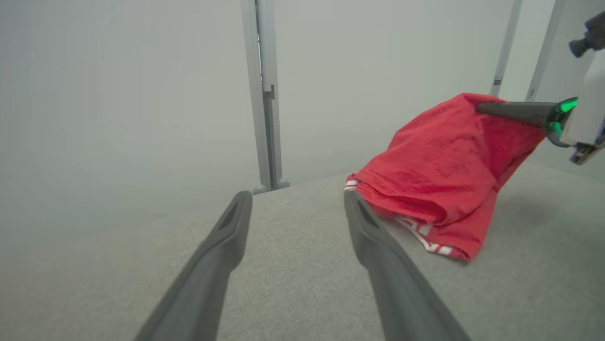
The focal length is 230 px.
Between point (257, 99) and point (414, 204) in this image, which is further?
point (257, 99)

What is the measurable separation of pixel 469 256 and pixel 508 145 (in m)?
0.146

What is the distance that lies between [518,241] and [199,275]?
31.5cm

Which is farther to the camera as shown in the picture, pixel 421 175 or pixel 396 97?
pixel 396 97

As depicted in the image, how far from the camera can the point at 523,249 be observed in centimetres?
22.5

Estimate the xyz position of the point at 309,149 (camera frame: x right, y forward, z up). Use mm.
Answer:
(20, 672, 94)

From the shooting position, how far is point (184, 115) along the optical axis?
0.494 meters

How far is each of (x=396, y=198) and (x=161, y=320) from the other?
0.835 feet

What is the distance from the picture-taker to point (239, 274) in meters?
0.203

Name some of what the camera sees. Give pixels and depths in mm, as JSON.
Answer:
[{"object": "pale upright post", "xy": [264, 95], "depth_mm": 569}]

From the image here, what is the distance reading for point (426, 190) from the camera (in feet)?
0.841

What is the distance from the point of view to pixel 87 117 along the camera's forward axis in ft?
1.373

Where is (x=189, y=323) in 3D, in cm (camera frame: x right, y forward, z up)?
(-2.5, 5.1, -3.1)

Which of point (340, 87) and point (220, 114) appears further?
point (340, 87)

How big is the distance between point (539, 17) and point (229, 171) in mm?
1136

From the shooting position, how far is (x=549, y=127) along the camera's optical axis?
0.214m

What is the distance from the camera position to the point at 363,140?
73.1 cm

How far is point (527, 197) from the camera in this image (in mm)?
328
